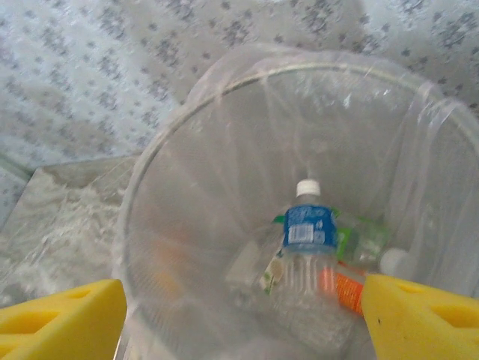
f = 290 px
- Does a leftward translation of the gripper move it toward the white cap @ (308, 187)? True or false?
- False
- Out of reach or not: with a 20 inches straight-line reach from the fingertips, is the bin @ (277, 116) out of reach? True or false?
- False
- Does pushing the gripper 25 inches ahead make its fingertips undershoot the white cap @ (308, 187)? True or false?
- False
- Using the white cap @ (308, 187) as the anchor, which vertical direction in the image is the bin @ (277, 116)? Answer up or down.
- Up
